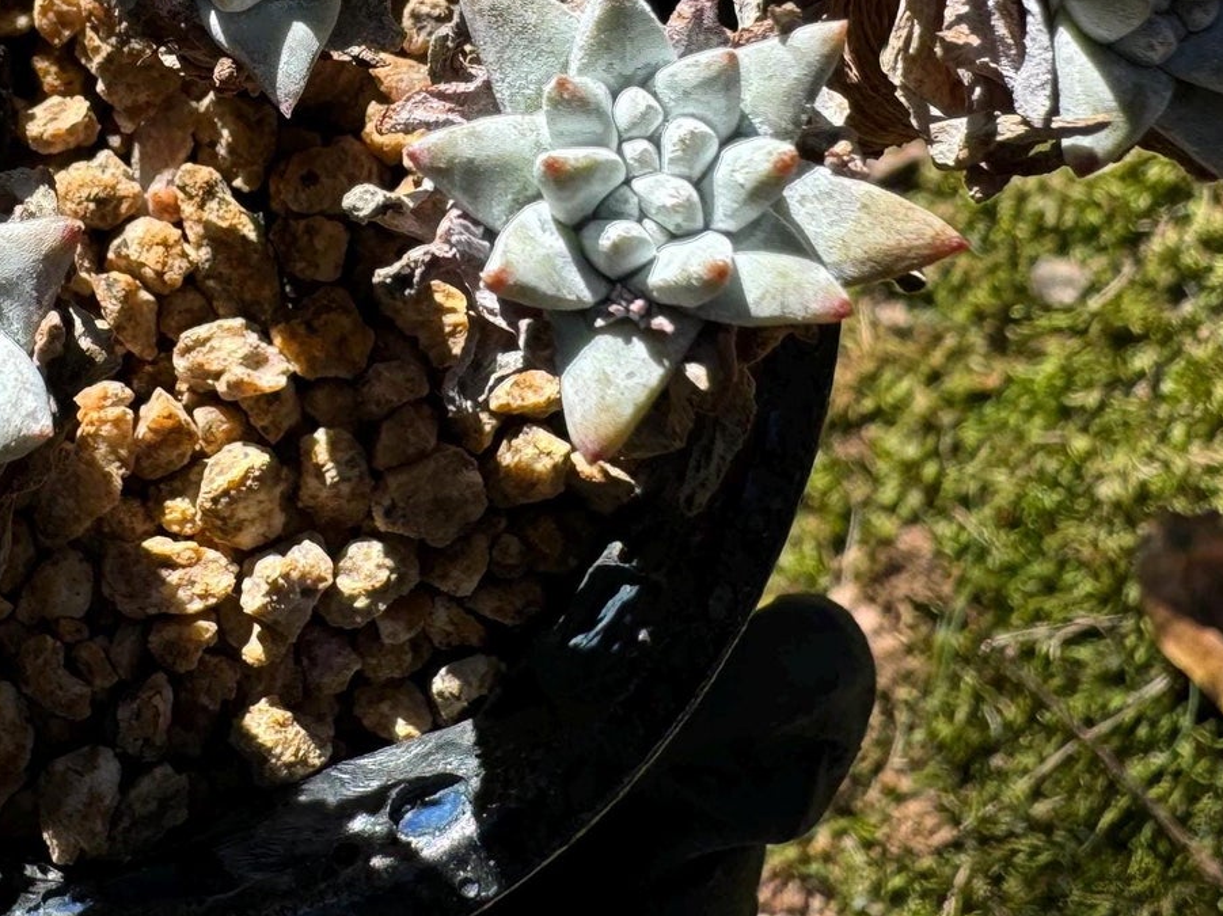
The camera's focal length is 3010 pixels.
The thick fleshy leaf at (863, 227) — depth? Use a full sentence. Along the camera's viewing axis, the thick fleshy leaf at (863, 227) is 211 millimetres out.
